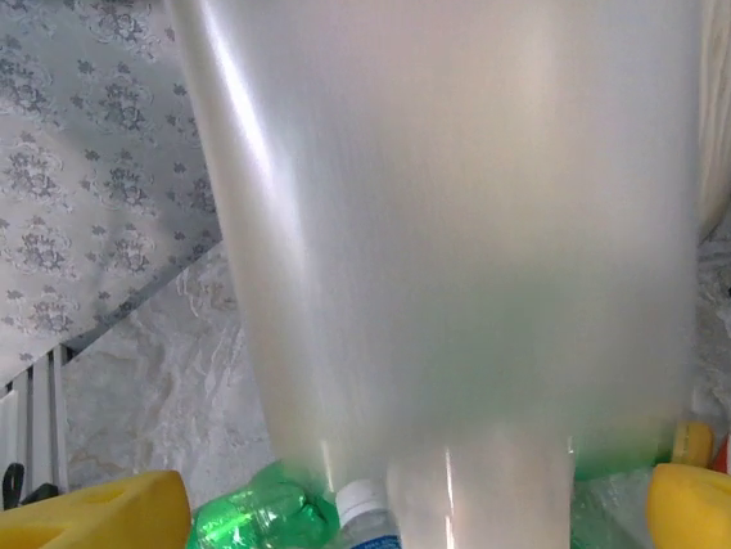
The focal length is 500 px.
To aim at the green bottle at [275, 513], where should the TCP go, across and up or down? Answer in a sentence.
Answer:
In the wrist camera view, aligning the jaws with the green bottle at [275, 513] takes a move of 8.1 cm to the left and 16.3 cm down.
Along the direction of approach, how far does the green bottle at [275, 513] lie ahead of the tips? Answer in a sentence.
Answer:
The approach-axis offset between the TCP and the green bottle at [275, 513] is 14.2 cm.
